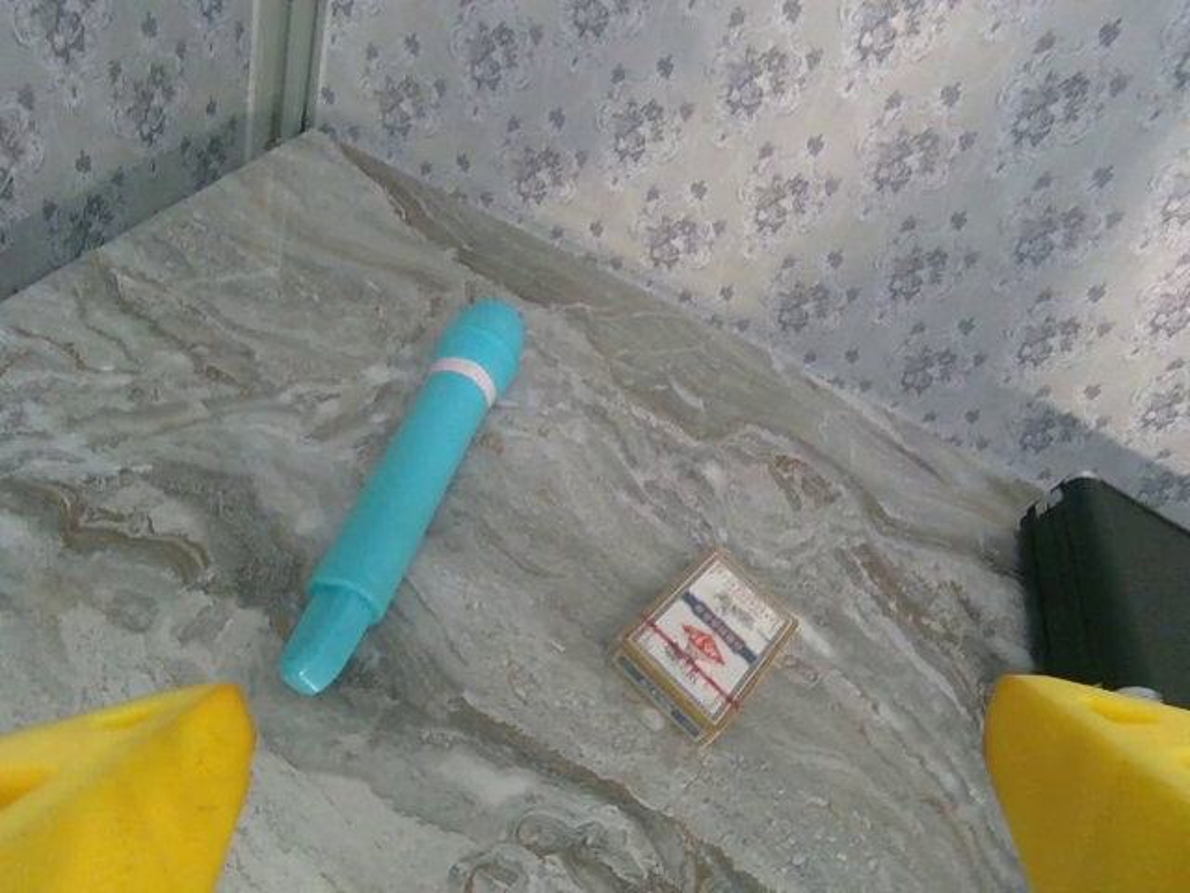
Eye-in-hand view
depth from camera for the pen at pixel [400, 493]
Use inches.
12.5 in
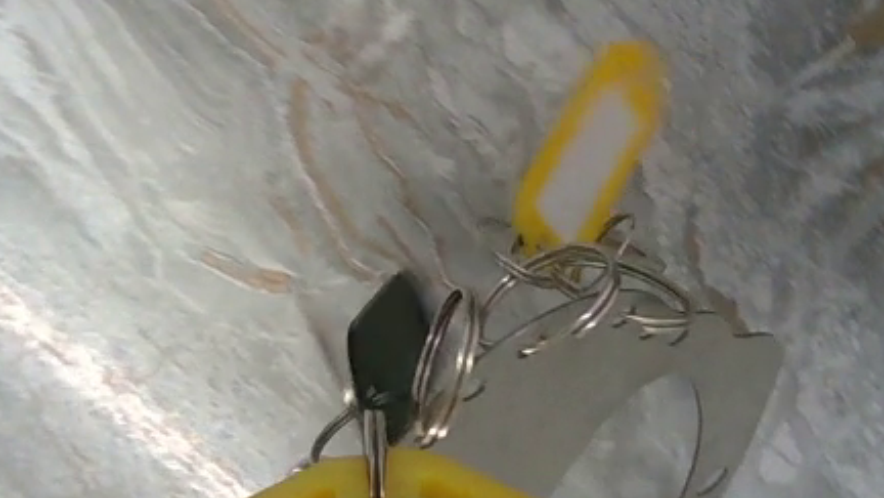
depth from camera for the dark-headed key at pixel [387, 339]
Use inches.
7.6 in
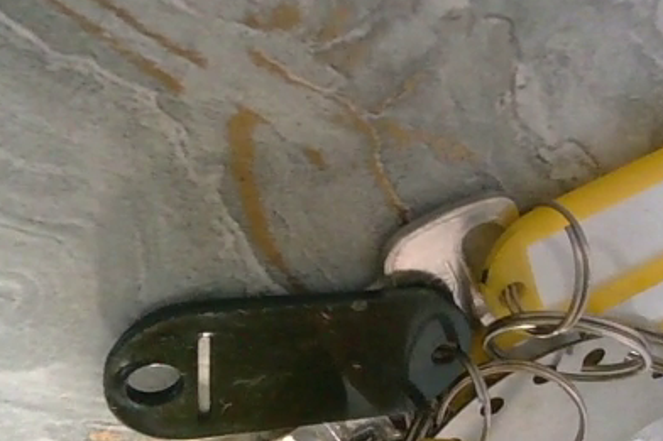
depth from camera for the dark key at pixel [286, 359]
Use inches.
3.4 in
